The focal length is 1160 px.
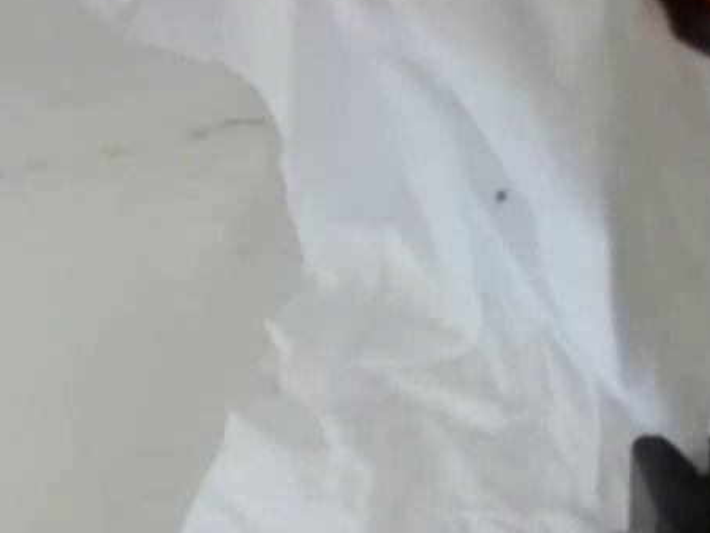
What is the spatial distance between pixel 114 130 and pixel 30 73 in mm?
18

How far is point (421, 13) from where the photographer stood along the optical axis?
18.3 centimetres

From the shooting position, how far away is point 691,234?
0.552 ft

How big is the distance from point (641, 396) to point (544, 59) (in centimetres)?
5.1

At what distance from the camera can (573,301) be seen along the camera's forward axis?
168 mm

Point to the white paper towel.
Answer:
(445, 261)

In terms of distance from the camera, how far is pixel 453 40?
17.9cm

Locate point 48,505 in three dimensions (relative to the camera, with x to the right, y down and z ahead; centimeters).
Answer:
(-6.9, 5.4, 26.8)

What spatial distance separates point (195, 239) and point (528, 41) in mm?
96

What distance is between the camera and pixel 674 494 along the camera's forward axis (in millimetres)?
143

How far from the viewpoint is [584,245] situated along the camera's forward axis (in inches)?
6.45

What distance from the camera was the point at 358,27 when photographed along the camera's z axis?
0.193 meters

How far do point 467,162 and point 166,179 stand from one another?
0.075 metres

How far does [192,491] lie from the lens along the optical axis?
269 millimetres

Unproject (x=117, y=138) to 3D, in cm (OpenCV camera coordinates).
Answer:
(-4.5, -2.4, 23.3)
